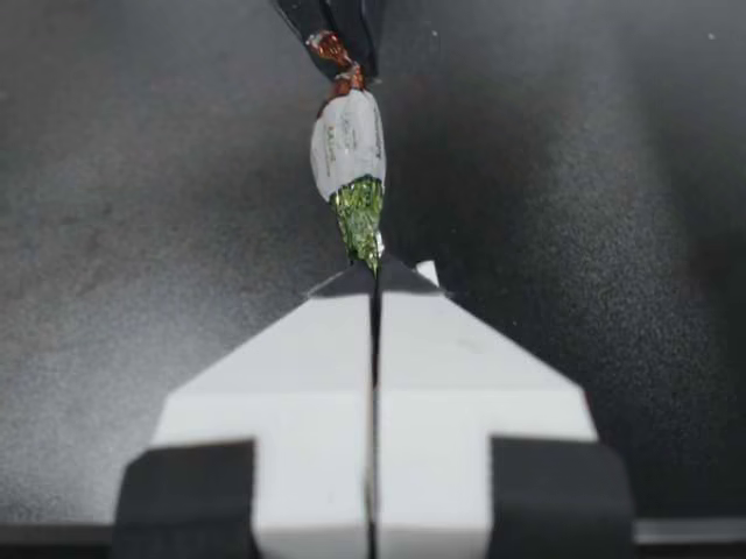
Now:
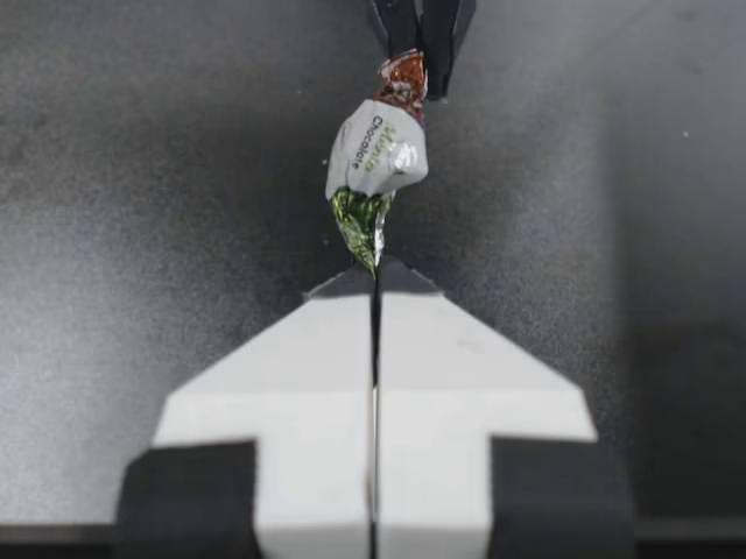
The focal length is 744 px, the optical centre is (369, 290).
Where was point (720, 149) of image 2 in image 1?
out of view
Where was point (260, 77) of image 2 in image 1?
[284, 111]
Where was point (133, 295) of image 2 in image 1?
[218, 340]
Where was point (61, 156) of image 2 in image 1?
[130, 235]
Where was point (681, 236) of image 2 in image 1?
[731, 140]
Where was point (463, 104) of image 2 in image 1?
[477, 76]
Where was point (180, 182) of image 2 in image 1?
[235, 228]
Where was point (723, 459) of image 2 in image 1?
out of view
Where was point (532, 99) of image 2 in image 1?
[544, 50]
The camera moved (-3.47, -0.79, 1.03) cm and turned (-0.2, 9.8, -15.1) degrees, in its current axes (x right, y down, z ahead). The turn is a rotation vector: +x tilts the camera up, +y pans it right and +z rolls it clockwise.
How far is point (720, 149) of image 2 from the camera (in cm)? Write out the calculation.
Same point in image 1: out of view, so can't triangulate
Depth by eye ≈ 42.8 cm
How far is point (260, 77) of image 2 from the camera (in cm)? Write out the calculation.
Same point in image 1: (284, 111)
Lens distortion: small
Without the rotation = (284, 111) rotated by (0.2, -9.8, 15.1) degrees = (205, 70)
Parallax in x = 205 − 260 = -55 px
Pixels from centre = 205 − 369 = -164 px
Depth = (focal length × move right − pixels from centre × move ahead) / parallax = (744 × (-3.47) − (-164) × 1.03) / (-55) = (-2581.68 − (-168.92)) / (-55) = -2412.76 / (-55) = 43.9 cm
